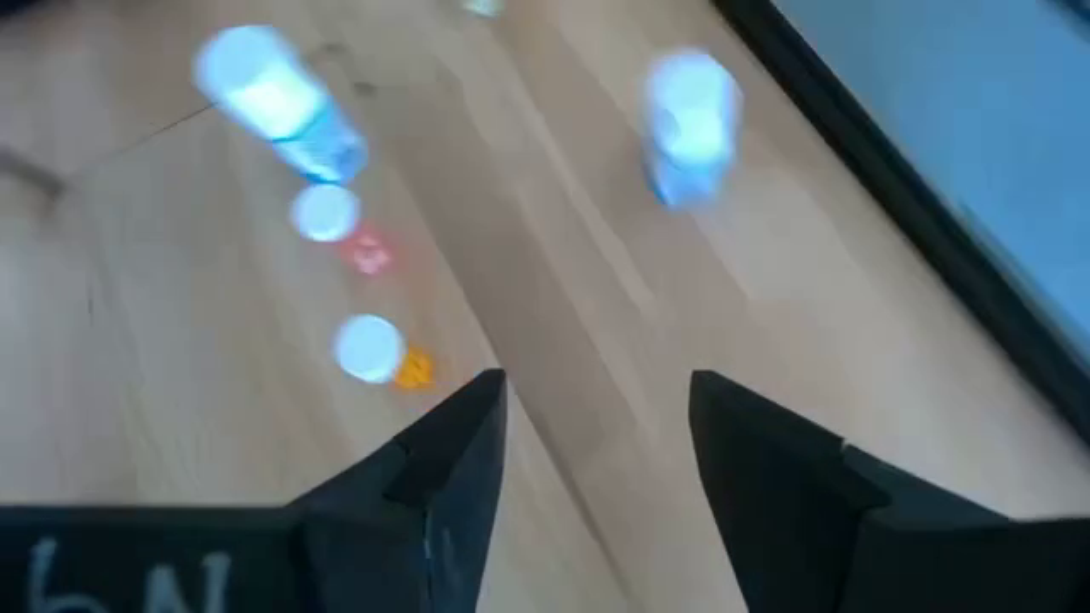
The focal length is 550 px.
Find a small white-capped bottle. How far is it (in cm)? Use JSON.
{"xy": [251, 75], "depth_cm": 25.0}
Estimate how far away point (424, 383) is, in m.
0.285
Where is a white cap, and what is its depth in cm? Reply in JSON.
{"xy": [368, 346], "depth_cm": 23.1}
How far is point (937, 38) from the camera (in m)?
0.368
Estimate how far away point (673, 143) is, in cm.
29.0
